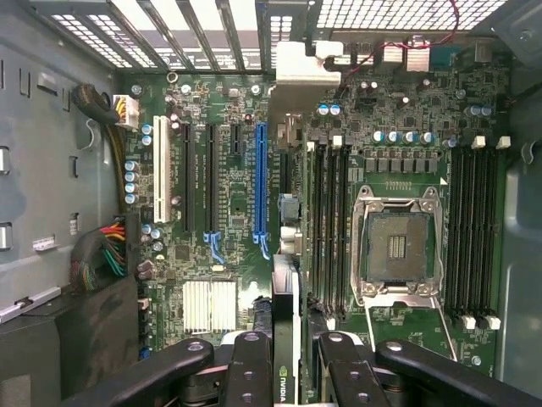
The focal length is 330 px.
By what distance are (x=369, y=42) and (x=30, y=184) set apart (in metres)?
0.249

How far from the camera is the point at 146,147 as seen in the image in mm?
277

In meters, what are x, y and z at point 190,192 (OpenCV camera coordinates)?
(-0.066, -0.012, 0.279)

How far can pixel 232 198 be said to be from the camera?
282 millimetres

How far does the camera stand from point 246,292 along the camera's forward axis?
28.6 centimetres

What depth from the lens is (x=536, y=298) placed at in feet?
0.814

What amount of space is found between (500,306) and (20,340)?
1.118 ft

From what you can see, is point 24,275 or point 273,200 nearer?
point 24,275

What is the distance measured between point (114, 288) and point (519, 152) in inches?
12.84

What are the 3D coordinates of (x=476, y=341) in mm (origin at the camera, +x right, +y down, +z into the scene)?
(180, 117, 287)

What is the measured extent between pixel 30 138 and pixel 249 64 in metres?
0.158

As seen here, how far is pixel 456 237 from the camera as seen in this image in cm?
28.0

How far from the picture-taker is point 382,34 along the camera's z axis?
0.794 feet

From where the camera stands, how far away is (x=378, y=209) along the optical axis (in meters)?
0.280

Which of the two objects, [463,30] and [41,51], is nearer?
[41,51]

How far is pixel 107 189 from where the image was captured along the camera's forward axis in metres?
0.267

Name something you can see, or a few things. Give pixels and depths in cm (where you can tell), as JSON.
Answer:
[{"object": "CPU socket", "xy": [396, 246], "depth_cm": 28.1}, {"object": "motherboard", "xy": [406, 110], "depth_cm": 27.6}, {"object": "gpu", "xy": [284, 297]}]

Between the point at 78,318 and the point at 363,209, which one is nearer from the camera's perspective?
the point at 78,318
